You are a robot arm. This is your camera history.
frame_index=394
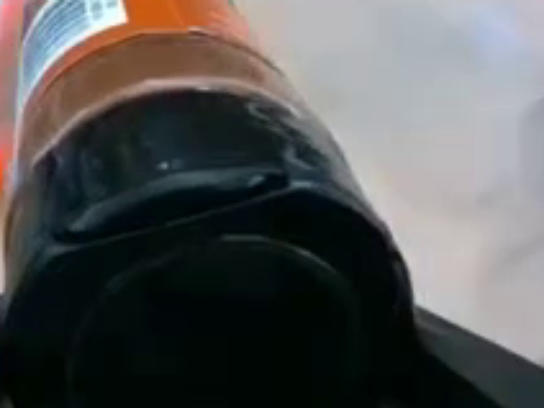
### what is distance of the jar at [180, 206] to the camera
8.0 cm

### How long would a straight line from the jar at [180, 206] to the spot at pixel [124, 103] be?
1.9 cm

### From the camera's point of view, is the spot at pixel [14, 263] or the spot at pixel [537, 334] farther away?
the spot at pixel [537, 334]

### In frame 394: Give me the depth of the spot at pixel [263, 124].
9.1 cm

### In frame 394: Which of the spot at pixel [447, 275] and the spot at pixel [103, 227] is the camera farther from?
the spot at pixel [447, 275]

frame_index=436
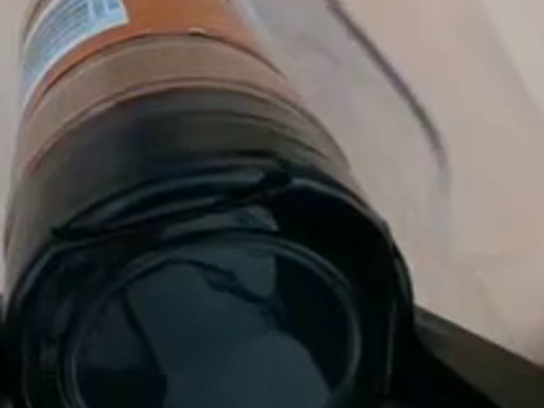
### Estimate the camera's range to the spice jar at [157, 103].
9.4 cm

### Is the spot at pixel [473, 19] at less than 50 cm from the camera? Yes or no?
yes

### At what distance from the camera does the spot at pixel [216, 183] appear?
8.1 cm

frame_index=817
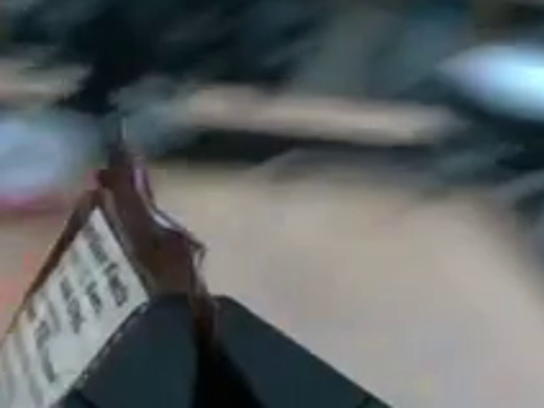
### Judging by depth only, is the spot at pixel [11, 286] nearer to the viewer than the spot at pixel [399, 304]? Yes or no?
yes

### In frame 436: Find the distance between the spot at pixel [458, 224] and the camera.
30.7 cm

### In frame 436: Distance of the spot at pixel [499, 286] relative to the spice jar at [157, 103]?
24.7 cm

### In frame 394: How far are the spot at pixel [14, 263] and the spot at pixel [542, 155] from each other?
41.7 cm

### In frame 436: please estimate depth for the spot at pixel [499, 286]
32.0 cm

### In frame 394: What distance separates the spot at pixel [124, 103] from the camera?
9.3 cm

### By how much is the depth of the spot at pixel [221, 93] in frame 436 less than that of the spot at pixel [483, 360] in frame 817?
48.9 cm

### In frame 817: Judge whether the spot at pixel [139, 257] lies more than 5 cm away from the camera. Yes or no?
yes

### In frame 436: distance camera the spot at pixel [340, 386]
9.2 cm

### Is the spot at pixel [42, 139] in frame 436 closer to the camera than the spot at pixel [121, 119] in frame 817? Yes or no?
yes

